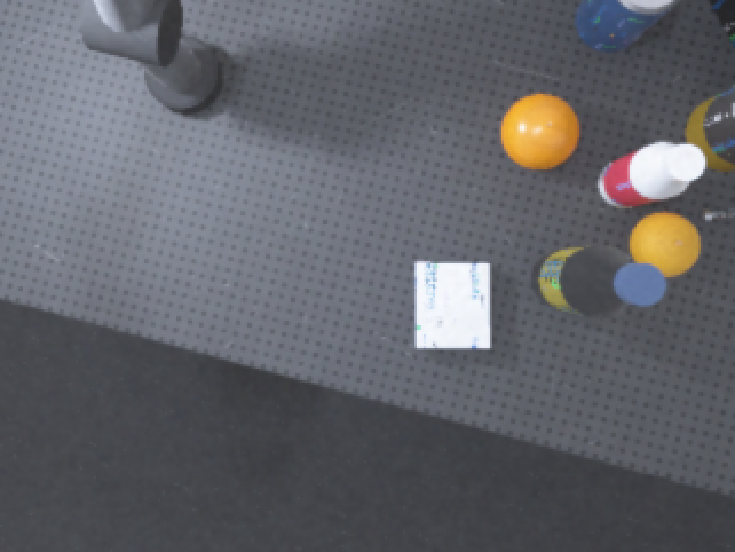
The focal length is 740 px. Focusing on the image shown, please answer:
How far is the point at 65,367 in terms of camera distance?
5.218 feet

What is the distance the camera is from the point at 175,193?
76.4 cm

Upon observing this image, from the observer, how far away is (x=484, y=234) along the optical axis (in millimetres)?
761

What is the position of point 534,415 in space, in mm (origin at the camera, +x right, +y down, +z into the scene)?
(165, 138, 762)

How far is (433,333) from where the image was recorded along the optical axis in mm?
736

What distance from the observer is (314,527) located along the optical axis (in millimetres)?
1588

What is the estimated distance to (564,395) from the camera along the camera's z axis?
762mm

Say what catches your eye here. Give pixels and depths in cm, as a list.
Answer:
- box [452,305]: 73.6 cm

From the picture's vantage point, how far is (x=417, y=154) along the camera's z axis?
0.761 metres

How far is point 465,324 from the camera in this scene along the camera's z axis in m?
0.736
